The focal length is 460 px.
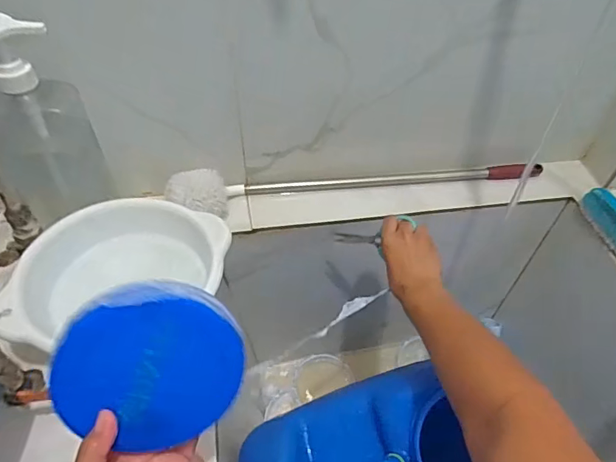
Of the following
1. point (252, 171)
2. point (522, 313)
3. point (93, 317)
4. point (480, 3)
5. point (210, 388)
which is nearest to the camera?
point (93, 317)

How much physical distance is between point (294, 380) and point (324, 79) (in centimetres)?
59.6

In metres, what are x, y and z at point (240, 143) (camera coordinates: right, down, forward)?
(-0.092, -0.123, 0.658)

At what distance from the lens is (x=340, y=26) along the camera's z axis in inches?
21.85

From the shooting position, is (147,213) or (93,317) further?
(147,213)

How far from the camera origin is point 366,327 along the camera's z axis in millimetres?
1011

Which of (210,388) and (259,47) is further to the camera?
(259,47)

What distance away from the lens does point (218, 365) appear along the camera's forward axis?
33.9 cm

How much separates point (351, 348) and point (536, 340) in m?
0.385

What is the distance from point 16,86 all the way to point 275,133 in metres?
0.293

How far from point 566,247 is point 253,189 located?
0.539 m

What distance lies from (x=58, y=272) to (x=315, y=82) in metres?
0.385

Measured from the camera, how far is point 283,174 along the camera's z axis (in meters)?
0.708

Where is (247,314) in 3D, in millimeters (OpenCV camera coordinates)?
(-98, 138, 778)

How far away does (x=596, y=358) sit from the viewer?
69.9 centimetres

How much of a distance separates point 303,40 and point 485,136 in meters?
0.339

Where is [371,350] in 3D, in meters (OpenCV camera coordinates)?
(0.142, 0.264, 1.005)

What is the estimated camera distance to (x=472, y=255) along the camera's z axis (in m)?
0.976

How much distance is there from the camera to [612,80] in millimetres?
672

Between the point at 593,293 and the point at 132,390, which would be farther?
the point at 593,293

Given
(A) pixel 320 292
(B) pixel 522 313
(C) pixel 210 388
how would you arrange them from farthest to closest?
(B) pixel 522 313 > (A) pixel 320 292 > (C) pixel 210 388

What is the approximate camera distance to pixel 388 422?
481mm

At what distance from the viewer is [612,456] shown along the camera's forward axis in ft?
2.175
